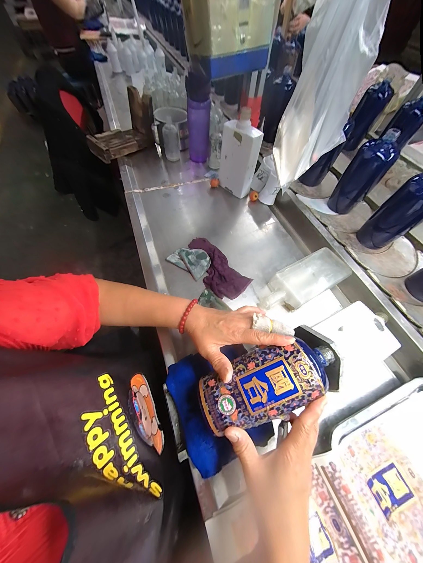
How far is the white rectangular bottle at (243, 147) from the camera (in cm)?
53.1
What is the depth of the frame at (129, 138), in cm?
65.2
